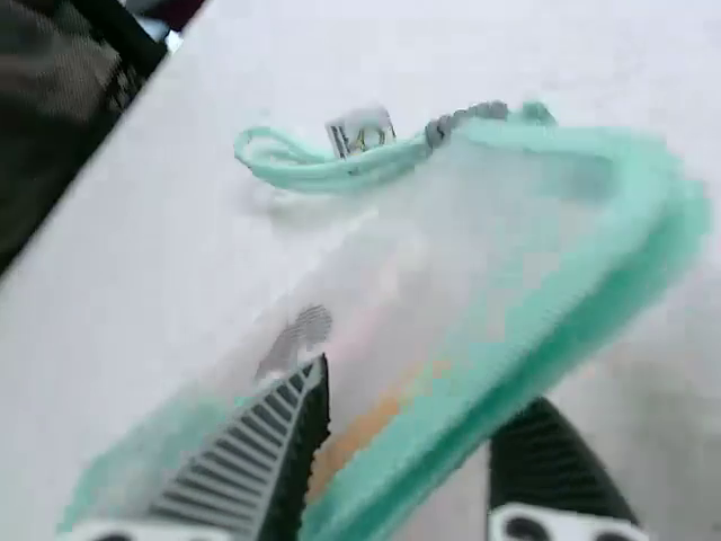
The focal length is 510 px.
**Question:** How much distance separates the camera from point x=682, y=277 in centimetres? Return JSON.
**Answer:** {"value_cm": 16}

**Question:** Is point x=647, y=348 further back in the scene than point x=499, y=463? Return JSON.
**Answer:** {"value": true}

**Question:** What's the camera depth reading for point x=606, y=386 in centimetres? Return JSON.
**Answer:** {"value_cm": 16}

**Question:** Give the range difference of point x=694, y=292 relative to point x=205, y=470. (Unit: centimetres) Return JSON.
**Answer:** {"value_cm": 7}

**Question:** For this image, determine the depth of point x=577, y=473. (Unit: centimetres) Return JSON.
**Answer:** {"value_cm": 9}

